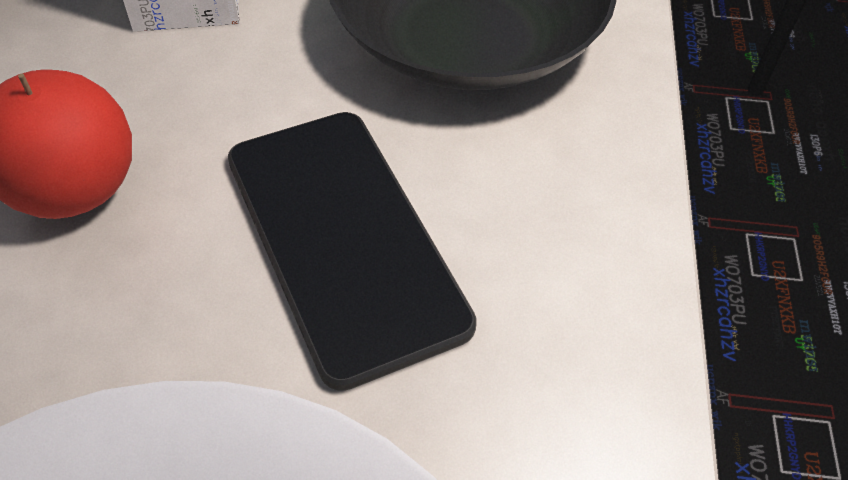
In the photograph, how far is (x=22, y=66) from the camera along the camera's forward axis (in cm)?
46.8

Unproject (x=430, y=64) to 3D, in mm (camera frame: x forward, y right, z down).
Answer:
(471, 4, -99)

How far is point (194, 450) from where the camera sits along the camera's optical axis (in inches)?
12.58

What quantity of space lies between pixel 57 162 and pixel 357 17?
187mm

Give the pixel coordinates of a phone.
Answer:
[349, 251]

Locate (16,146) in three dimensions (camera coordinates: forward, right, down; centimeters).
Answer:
(35.6, -17.4, -4.0)

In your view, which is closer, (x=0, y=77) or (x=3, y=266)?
(x=3, y=266)

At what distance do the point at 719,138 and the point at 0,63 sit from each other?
121.9 cm

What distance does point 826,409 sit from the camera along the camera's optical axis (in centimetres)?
113.0

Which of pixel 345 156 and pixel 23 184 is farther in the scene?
pixel 345 156

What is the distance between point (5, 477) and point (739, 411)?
1011 millimetres

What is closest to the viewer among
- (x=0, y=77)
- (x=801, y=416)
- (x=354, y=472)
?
(x=354, y=472)

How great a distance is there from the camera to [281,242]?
0.389 meters

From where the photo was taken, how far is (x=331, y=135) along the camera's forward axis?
16.96 inches

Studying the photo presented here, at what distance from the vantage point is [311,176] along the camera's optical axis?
1.357 ft

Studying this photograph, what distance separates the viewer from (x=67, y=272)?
1.265ft

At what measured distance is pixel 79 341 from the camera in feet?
1.194

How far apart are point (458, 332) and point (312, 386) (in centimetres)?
6.6
